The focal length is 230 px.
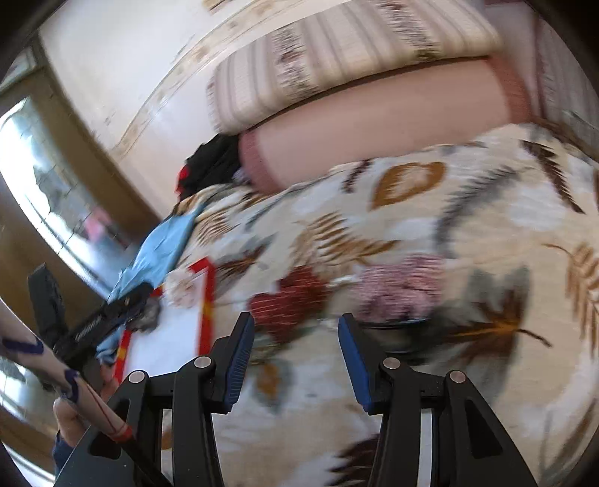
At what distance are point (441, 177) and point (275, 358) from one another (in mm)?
354

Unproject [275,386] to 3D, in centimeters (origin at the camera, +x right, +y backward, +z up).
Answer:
(-2.1, -21.6, -13.5)

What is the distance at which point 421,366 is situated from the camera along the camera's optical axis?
160mm

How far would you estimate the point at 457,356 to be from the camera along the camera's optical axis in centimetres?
14.6

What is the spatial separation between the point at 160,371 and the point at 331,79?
617 mm

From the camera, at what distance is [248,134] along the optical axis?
56.4 cm

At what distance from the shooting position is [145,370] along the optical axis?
0.313m

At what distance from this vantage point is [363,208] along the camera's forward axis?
33.6cm

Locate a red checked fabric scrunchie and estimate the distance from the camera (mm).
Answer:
(288, 299), 244 mm

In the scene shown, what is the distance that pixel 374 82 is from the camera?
0.357 meters

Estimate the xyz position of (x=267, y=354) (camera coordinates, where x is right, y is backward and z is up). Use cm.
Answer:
(-3.2, -25.0, -11.1)

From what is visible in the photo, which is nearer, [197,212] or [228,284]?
[228,284]

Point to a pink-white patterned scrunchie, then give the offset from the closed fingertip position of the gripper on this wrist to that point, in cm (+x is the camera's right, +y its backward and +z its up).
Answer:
(402, 287), offset (9.5, -6.2, 1.1)

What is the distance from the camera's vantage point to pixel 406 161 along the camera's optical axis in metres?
0.377

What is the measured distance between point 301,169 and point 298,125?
0.371 feet

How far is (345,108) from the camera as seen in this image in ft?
1.363

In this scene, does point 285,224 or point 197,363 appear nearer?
point 197,363

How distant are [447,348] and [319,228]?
257 millimetres
